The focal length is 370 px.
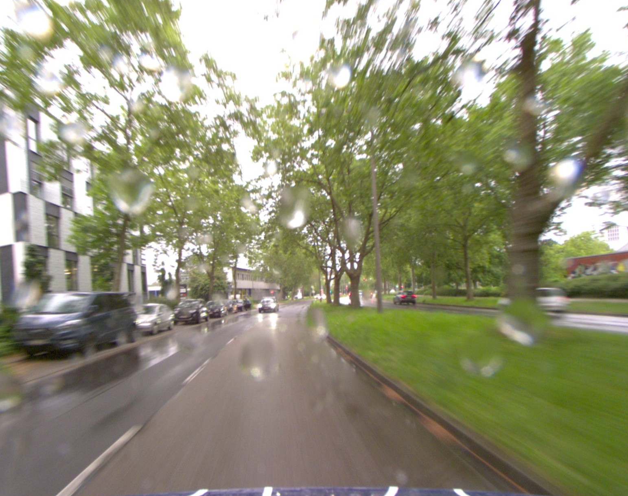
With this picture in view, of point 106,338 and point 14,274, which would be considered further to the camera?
point 14,274

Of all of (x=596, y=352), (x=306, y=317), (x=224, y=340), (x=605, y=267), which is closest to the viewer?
(x=596, y=352)

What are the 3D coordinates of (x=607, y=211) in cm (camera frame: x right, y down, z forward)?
(1921, -211, 2808)

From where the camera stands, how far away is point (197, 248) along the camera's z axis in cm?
4329

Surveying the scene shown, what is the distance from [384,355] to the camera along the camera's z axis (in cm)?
717

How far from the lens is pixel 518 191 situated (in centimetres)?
803

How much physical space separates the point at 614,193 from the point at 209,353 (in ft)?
98.2

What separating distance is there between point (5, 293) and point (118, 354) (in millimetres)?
22190

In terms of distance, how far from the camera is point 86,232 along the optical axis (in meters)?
17.6

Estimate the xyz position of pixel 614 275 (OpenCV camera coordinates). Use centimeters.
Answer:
(2296, 249, 3197)

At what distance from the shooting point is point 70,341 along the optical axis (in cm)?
985

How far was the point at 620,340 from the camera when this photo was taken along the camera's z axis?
23.5 feet

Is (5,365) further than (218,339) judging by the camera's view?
No

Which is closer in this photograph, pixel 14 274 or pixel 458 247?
pixel 14 274

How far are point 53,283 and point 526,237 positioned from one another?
32115 millimetres

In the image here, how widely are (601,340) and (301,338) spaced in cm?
777

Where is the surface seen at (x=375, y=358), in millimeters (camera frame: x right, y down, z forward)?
(1165, 2219, 7316)

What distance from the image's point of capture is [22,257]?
24581mm

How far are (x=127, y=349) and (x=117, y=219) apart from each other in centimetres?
887

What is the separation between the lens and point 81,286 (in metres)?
31.5

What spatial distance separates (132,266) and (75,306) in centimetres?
3390

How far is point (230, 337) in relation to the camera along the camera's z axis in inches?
599

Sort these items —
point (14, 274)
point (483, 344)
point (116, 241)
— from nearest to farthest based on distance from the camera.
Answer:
point (483, 344) → point (116, 241) → point (14, 274)
